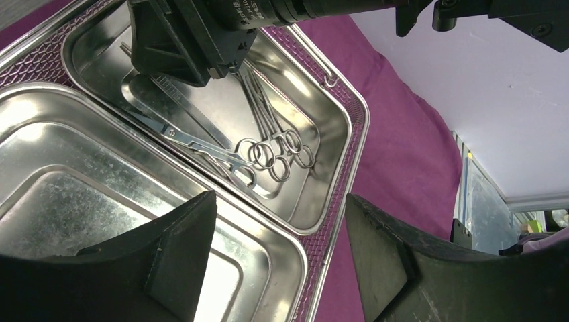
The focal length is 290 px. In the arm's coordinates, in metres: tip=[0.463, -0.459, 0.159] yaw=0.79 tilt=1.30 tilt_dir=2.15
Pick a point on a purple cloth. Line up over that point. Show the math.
Purple cloth: pixel (408, 178)
Where the gripper would land: (195, 225)
Offset right in the image ≈ 0.351 m
Offset up in the image ≈ 0.107 m
Image right, in the arm's axes = (cos(yaw), sin(yaw)) = (cos(0.79), sin(0.79)) = (0.704, 0.710)
Image up, in the arm's axes = (-sin(yaw), cos(yaw)) = (-0.710, 0.704)
Move = offset right * image right + offset up * image up = 0.351 * (0.704, 0.710) + 0.107 * (-0.710, 0.704) = (0.171, 0.325) m
New position = tip + move = (0.463, -0.459) + (0.171, 0.325) = (0.634, -0.134) m
Distance to move = sqrt(0.171^2 + 0.325^2) = 0.367 m
Lined up already (within 0.02 m)? 0.367 >= 0.02, so no
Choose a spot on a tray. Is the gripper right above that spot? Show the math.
Tray: pixel (91, 180)
Where the gripper would land: (195, 225)
Offset right in the image ≈ -0.080 m
Offset up in the image ≈ 0.025 m
Image right, in the arm's axes = (cos(yaw), sin(yaw)) = (cos(0.79), sin(0.79)) = (0.704, 0.710)
Image up, in the arm's axes = (-sin(yaw), cos(yaw)) = (-0.710, 0.704)
Move = offset right * image right + offset up * image up = -0.080 * (0.704, 0.710) + 0.025 * (-0.710, 0.704) = (-0.074, -0.039) m
New position = tip + move = (0.463, -0.459) + (-0.074, -0.039) = (0.389, -0.498) m
Distance to move = sqrt((-0.074)^2 + (-0.039)^2) = 0.084 m
Lined up (within 0.02 m)? 0.084 >= 0.02, so no
